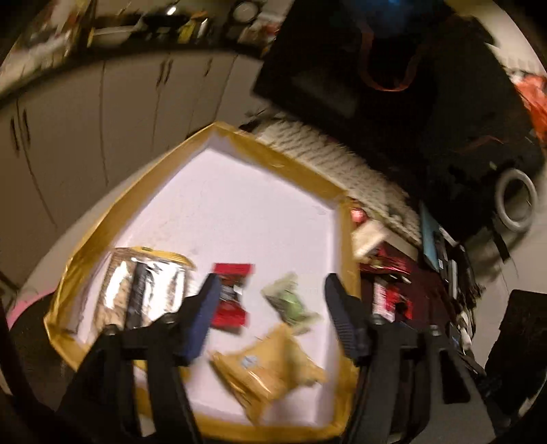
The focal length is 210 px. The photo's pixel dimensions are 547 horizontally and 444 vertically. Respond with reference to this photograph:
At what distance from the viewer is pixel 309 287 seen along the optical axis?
0.22 m

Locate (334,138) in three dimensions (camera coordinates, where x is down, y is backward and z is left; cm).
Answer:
(-18.9, -41.2, -13.6)

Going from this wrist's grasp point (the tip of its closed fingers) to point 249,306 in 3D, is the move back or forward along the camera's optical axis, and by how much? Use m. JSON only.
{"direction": "forward", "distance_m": 0.048}

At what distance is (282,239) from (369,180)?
10.37 inches

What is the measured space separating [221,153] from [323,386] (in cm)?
31.9

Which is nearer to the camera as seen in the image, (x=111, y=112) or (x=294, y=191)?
(x=294, y=191)

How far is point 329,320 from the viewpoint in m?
0.20

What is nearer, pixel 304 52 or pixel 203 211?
pixel 203 211

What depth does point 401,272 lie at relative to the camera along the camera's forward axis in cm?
24.6

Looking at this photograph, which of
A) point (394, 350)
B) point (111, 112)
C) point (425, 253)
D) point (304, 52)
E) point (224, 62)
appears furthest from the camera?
point (224, 62)

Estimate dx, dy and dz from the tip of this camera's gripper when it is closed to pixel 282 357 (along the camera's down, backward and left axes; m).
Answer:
(0.063, -0.004, -0.008)

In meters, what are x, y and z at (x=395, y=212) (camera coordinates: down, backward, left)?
(-0.027, -0.382, -0.254)

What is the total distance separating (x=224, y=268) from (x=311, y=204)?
0.18 meters

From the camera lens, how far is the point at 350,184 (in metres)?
0.36

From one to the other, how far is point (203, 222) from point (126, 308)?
0.12 metres

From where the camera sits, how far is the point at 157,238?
6.98 inches

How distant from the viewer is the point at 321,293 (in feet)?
0.72

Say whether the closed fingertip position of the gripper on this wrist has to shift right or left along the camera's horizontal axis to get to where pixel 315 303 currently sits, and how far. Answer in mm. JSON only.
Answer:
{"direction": "right", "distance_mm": 46}

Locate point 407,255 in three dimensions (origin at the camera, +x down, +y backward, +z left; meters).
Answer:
(0.061, -0.358, -0.274)

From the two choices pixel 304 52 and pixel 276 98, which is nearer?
pixel 304 52

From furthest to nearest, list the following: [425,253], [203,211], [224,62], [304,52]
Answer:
[224,62], [425,253], [304,52], [203,211]

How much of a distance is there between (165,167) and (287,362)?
0.22 m

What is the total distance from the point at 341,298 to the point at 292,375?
8.5 centimetres

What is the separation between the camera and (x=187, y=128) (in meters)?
1.30

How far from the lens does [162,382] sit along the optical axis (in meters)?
0.04

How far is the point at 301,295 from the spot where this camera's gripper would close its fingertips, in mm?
91

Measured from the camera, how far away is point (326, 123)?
394 millimetres
